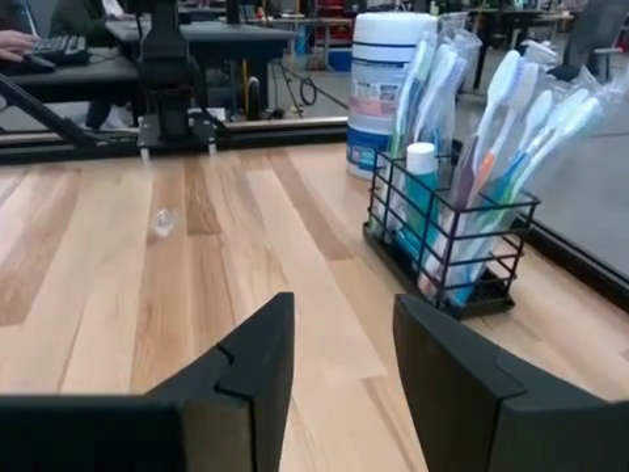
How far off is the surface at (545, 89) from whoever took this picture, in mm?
302 millimeters, roughly.
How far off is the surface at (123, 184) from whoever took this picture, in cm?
Around 57 centimeters.
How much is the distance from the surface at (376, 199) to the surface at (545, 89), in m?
Approximately 0.21 meters.
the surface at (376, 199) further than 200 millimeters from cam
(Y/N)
Y
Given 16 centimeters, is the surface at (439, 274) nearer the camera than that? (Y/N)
N
